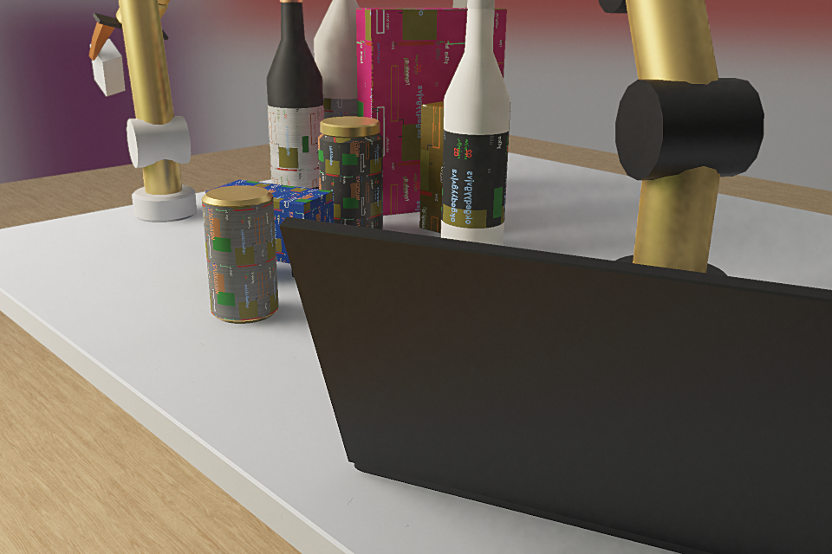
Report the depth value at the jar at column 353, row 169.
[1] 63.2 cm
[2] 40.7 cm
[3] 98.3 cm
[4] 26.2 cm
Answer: [3]
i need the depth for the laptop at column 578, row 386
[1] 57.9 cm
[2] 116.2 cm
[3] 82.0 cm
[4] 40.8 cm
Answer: [4]
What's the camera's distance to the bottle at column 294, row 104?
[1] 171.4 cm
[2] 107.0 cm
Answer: [2]
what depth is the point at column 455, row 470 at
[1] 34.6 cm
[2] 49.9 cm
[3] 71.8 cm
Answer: [2]
